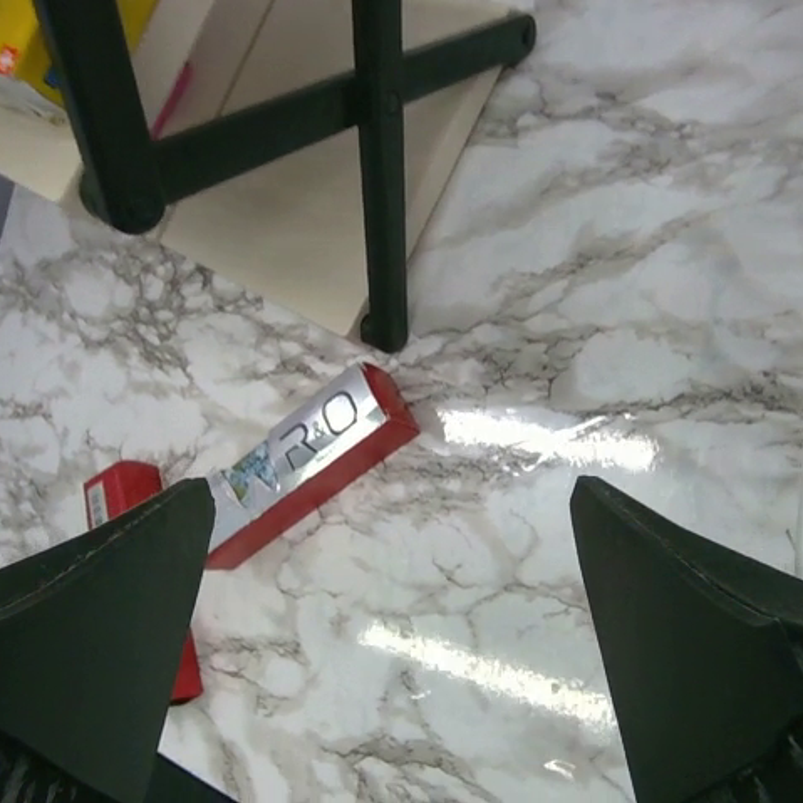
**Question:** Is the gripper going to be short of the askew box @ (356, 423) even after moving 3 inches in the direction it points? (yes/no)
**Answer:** yes

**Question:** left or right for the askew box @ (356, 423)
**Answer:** left

